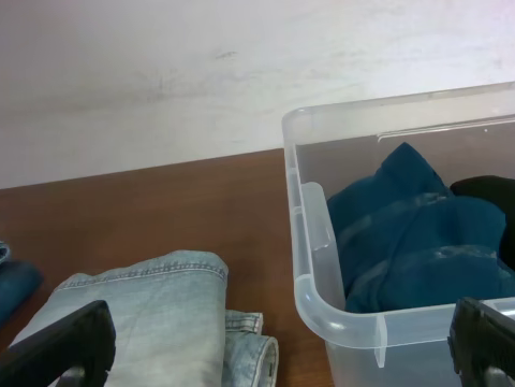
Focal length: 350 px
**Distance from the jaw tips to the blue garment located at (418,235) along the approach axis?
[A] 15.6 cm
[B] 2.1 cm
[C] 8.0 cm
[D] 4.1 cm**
[A]

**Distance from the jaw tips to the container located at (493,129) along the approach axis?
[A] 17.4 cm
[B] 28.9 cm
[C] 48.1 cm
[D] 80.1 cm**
[B]

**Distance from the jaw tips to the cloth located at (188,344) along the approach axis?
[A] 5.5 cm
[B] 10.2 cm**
[B]

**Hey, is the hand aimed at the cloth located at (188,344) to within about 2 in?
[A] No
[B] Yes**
[A]

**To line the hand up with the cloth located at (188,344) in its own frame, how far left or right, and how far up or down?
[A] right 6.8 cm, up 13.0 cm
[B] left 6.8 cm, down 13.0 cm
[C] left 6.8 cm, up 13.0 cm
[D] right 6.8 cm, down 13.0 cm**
[B]

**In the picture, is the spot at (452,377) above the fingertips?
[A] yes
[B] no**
[B]

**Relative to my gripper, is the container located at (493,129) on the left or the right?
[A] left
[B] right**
[B]

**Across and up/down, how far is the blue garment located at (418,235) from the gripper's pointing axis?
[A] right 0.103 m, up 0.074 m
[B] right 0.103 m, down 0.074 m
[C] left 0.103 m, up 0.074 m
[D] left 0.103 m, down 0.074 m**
[B]

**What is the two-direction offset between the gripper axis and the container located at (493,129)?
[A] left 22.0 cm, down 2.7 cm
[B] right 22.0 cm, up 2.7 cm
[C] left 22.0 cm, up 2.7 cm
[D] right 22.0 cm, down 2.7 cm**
[D]

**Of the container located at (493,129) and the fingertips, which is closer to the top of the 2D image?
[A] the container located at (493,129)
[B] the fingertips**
[A]

